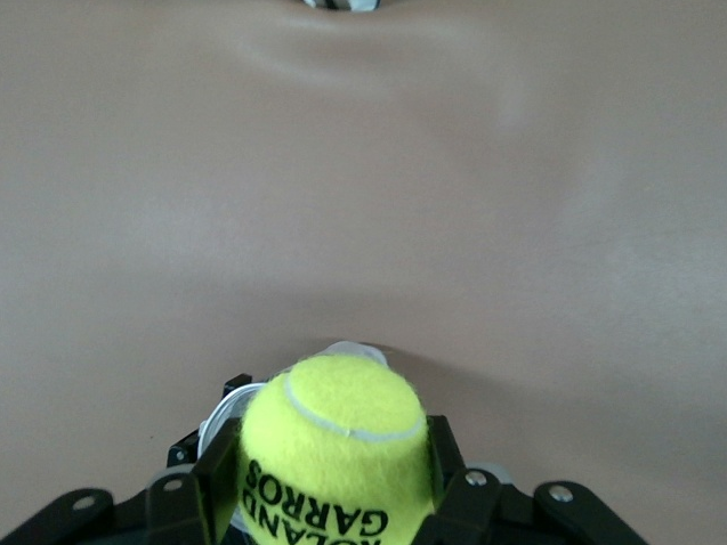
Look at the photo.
how far away is pixel column 203, row 517 from the camera in this shot
Answer in a sentence. Measured from the camera, pixel column 203, row 517 is 95 millimeters away.
Need to know if pixel column 544, row 328 is further from the camera than pixel column 242, row 146. no
How far back from the lens is pixel column 25, row 197? Answer in a sentence. The image puts pixel column 25, row 197 at a depth of 536 millimeters.
Estimate how far from the lens pixel column 171, row 331 is. Answer in a sentence. The estimated depth of pixel column 171, row 331 from the camera is 476 millimeters.
Tell me the distance between the camera and pixel column 438, row 67. Answer in a sentence. From where the picture was taken, pixel column 438, row 67 is about 416 millimeters away.
For the log: distance between pixel column 171, row 331 and pixel column 203, row 517? Answer in a sentence. Taking depth into account, pixel column 171, row 331 and pixel column 203, row 517 are 419 millimeters apart.
